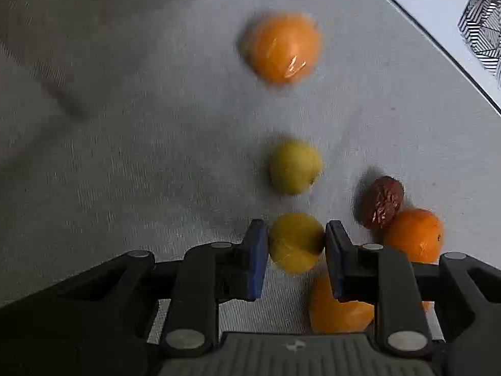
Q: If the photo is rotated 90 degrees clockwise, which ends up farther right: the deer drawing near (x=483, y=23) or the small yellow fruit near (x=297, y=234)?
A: The deer drawing
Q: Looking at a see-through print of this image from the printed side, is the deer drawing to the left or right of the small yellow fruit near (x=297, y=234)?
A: Right
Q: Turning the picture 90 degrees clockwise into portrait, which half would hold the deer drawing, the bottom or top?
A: Bottom
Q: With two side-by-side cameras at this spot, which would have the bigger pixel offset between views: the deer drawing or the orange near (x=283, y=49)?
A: The orange
